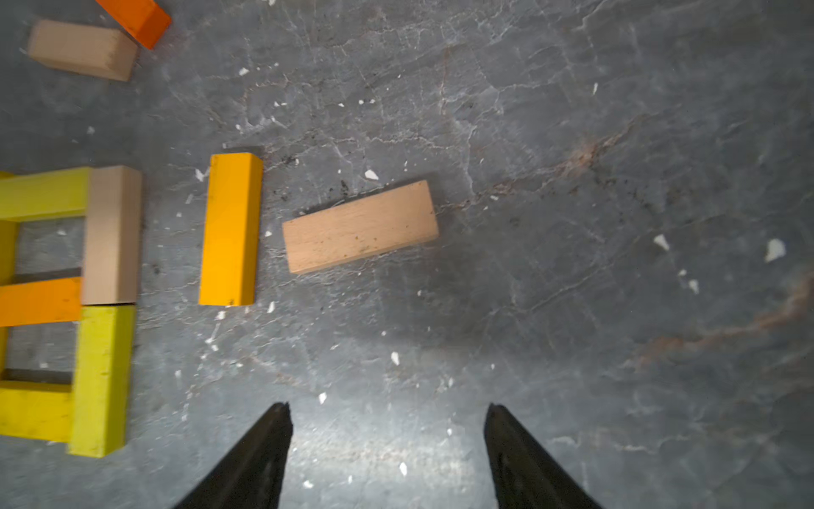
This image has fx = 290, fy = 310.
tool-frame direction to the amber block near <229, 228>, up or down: up
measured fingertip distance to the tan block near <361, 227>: 98 mm
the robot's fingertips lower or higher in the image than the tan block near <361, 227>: lower
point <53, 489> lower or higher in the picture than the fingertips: lower
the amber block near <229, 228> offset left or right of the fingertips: 104 mm left
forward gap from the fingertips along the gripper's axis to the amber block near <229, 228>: 104 mm
